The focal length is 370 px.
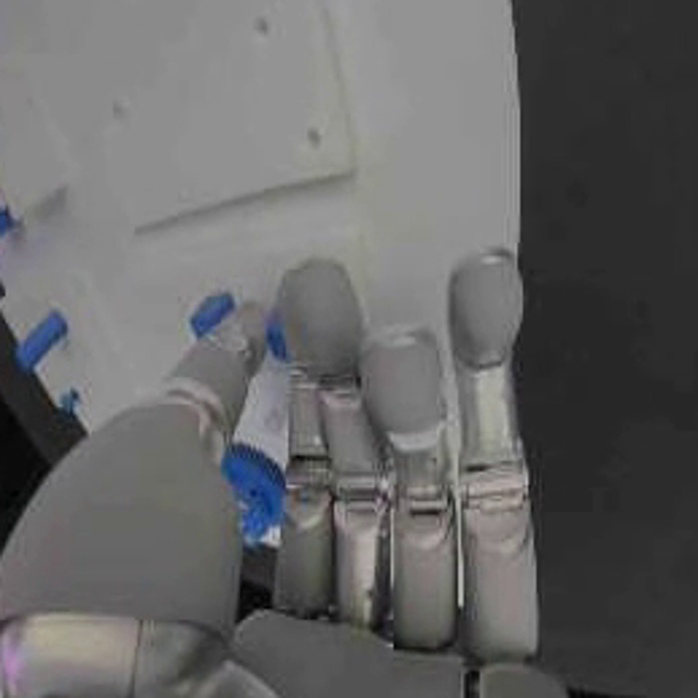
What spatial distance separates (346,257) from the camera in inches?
5.01

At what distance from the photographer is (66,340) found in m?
0.210

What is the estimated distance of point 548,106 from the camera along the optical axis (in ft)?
0.296

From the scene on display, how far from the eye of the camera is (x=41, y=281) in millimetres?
190

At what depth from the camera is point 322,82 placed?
0.095m

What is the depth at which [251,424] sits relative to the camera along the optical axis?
20.4cm

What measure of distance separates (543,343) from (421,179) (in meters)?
0.067

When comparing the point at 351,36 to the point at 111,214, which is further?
the point at 111,214

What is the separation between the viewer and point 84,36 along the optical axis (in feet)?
0.320

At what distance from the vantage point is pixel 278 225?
12.9 centimetres

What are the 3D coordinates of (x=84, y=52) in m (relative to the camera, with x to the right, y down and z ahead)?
(-0.094, -0.097, 0.101)

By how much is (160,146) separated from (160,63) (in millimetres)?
25

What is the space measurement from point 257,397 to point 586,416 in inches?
6.03

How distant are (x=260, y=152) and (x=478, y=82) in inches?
2.62

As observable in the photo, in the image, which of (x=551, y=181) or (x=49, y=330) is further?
(x=49, y=330)

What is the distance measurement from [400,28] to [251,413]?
0.162 metres

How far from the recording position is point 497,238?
110 millimetres

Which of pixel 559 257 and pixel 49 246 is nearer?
pixel 559 257

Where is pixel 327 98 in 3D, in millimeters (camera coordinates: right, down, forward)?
(-4, -57, 97)

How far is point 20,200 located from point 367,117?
181 mm

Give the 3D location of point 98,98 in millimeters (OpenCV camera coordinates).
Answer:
(-93, -84, 112)
